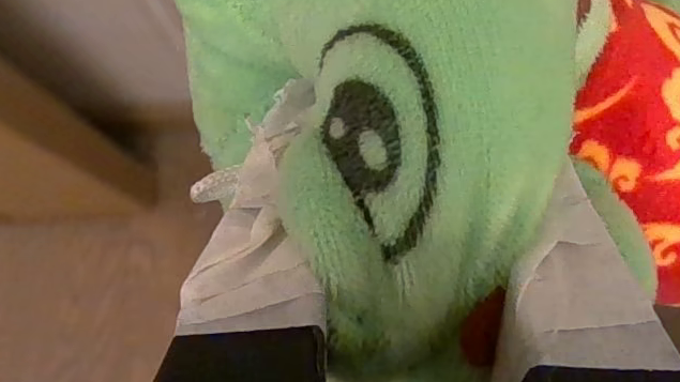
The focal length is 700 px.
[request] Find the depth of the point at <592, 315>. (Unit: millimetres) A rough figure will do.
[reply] Depth: 89 millimeters.
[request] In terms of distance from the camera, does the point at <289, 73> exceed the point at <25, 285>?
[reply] no
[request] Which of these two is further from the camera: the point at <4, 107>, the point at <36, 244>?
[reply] The point at <36, 244>.
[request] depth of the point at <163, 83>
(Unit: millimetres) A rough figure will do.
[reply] Approximately 668 millimeters.
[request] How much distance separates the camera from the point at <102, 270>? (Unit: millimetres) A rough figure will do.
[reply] It's roughly 748 millimeters from the lens.
